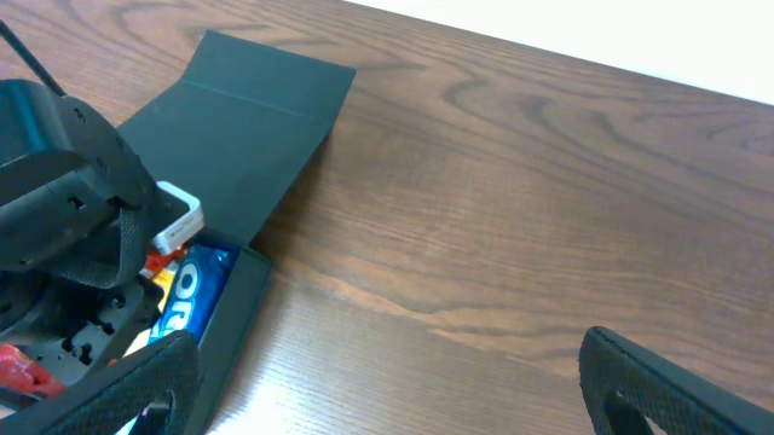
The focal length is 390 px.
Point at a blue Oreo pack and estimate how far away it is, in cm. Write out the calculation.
Position in the image: (208, 264)
Edge pixels: (170, 289), (213, 308)
Apparent span = √((213 - 170)² + (308 - 289)²) = 47 px
True span ≈ 4.0 cm
Distance from the camera = focal length · true span / apparent span = 390 · 4.0 / 47 = 33.2 cm
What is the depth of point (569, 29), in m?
0.440
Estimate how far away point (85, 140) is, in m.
0.169
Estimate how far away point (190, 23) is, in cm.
49.5
